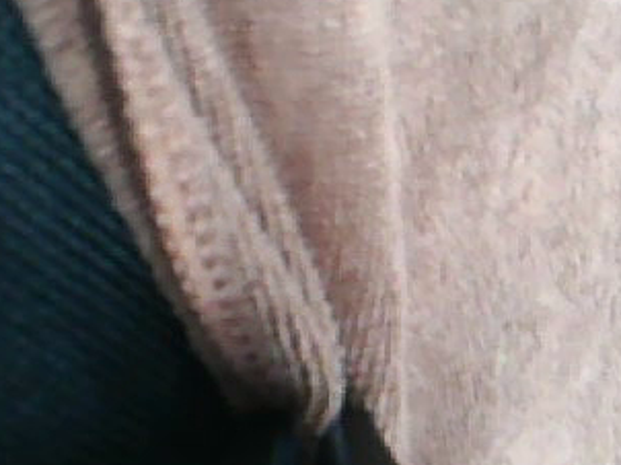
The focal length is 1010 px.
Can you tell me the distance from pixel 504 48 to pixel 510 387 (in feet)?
0.140

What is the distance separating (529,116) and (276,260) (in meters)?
0.043

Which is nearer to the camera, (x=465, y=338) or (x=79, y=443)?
(x=79, y=443)

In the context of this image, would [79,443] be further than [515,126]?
No

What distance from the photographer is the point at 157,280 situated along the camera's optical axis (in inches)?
3.72

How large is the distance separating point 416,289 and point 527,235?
0.77 inches

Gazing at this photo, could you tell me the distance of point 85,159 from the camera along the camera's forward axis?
88 mm

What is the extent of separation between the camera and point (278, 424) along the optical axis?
10.8cm

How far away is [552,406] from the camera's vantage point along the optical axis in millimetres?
136

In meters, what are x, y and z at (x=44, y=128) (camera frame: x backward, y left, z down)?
(-0.085, 0.022, -0.009)

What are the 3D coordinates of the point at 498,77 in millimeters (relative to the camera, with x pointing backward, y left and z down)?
(-121, -22, -18)

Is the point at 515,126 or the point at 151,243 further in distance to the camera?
the point at 515,126

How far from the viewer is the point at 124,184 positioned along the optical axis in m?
0.090

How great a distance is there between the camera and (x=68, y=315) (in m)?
0.089

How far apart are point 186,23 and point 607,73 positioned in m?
0.064

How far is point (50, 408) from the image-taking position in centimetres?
9.0

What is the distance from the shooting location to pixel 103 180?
89 millimetres

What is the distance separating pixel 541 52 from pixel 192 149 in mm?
53

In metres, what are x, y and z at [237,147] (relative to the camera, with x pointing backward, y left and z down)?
(-0.097, 0.007, -0.008)

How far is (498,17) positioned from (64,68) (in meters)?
0.056

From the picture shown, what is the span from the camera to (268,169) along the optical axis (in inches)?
3.94
